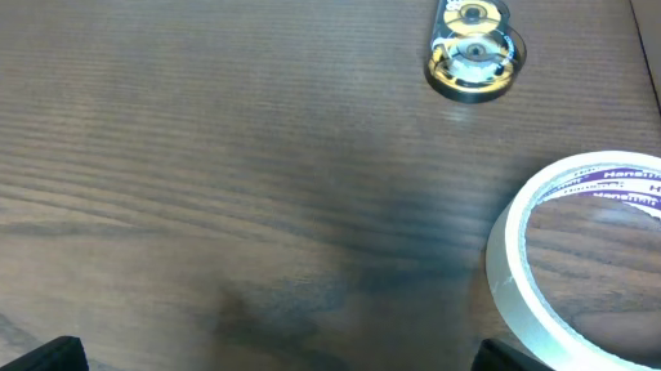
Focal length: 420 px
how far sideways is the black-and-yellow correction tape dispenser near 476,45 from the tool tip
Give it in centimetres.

10.3 cm right.

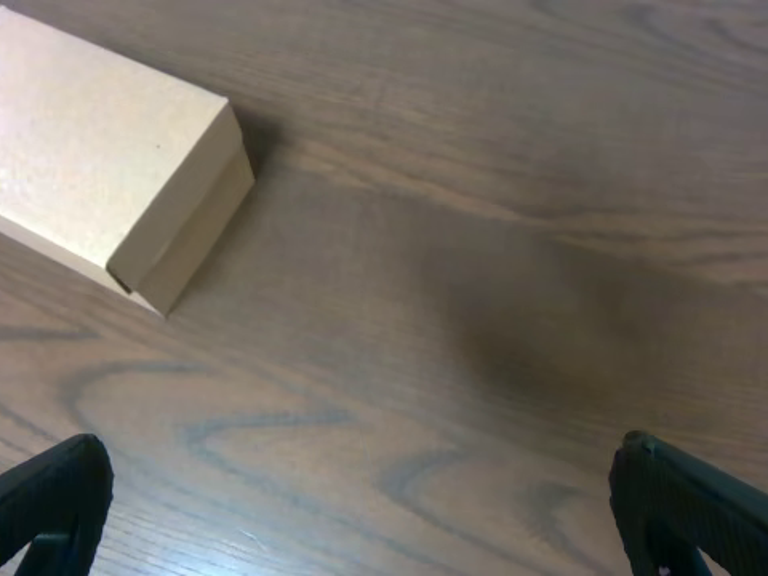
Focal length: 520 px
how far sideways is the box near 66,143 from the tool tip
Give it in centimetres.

18.0 cm left.

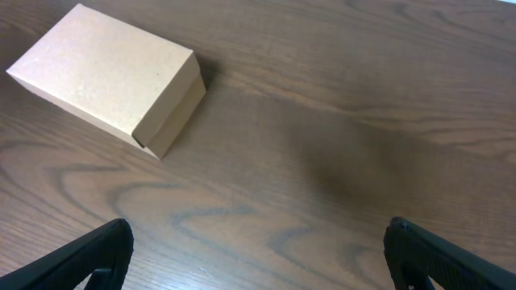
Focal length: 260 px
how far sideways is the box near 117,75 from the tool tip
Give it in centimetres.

17.0 cm left.

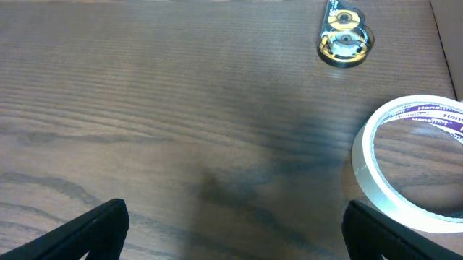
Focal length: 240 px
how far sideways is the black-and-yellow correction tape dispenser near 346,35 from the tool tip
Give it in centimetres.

10.3 cm right.

